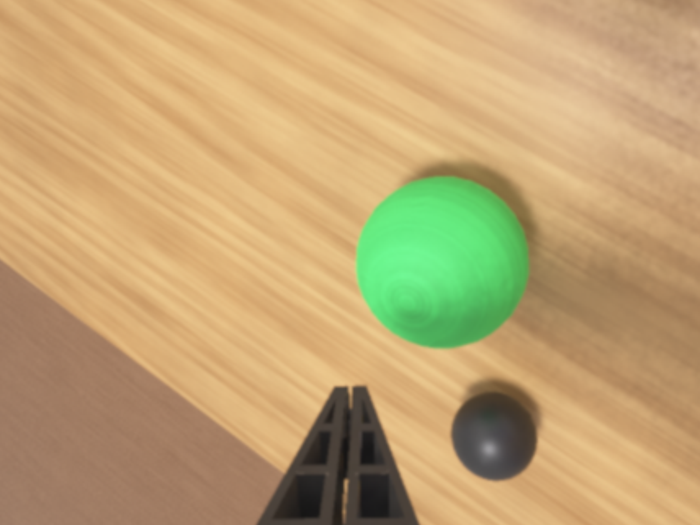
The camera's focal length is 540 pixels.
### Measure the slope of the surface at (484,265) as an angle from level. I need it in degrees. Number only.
52

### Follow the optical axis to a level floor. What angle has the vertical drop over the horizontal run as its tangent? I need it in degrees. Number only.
51

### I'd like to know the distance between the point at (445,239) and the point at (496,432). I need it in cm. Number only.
10.3

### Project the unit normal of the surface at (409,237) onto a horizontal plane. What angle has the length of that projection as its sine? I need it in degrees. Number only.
38

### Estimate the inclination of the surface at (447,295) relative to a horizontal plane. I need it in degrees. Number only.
23

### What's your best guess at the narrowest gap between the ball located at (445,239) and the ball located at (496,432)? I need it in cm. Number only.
4.3

